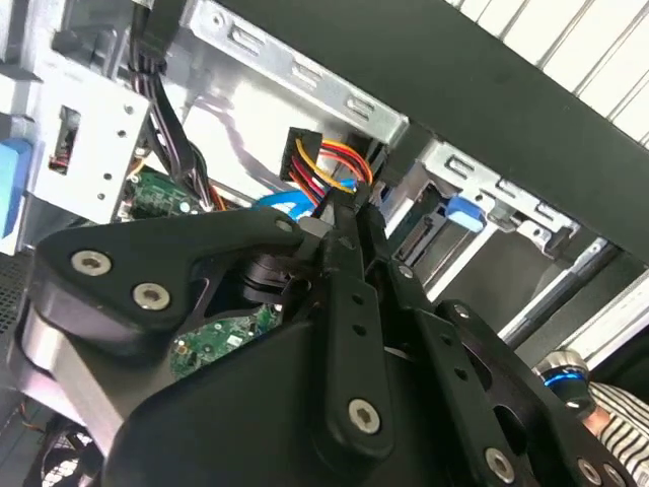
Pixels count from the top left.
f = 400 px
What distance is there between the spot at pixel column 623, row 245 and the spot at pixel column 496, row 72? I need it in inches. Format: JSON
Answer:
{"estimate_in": 3.9}
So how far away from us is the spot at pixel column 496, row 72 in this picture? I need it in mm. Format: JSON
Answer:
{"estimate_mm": 135}
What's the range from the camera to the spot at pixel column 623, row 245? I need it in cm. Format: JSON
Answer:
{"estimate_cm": 17.1}
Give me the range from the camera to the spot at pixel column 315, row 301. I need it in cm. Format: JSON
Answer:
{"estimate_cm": 9.3}
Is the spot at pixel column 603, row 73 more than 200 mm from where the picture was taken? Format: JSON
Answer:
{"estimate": true}
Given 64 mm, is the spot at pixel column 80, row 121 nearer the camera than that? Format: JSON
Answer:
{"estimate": false}
